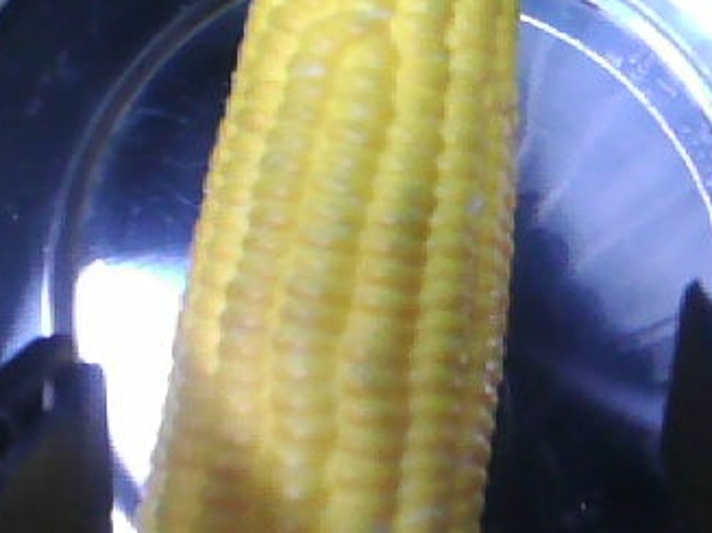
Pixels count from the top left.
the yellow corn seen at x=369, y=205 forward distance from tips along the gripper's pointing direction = 1.6 cm
